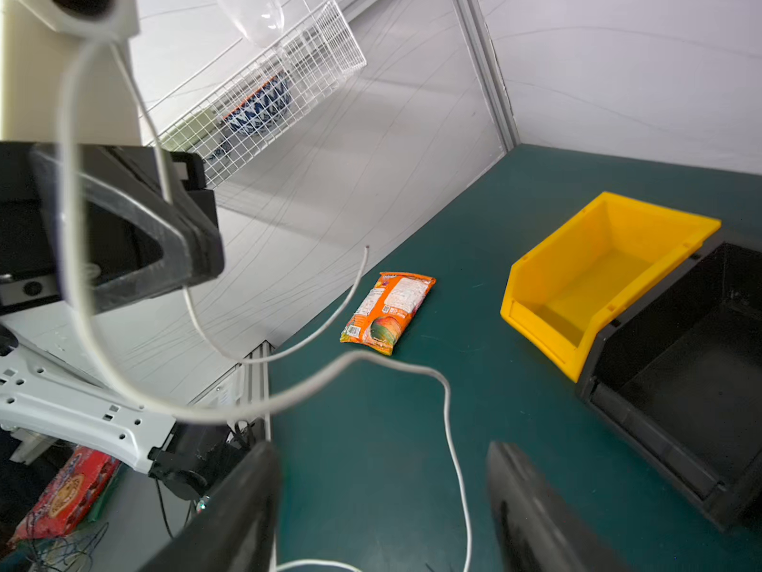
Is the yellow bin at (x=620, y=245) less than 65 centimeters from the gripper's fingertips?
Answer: Yep
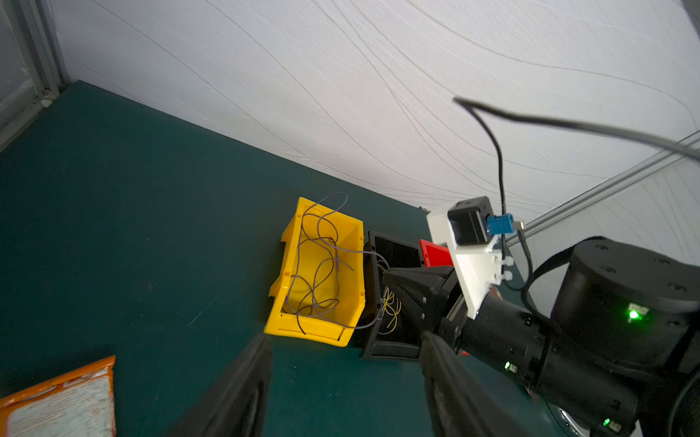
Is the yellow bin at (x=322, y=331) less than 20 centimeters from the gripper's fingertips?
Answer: Nope
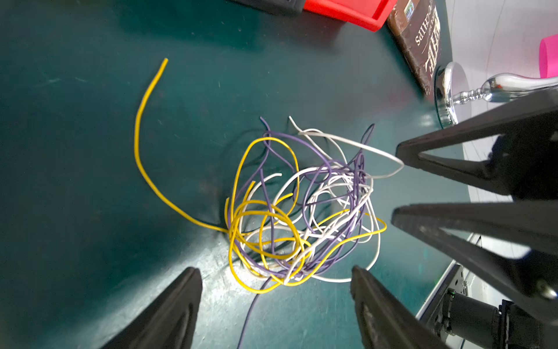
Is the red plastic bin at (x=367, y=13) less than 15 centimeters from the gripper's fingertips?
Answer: Nope
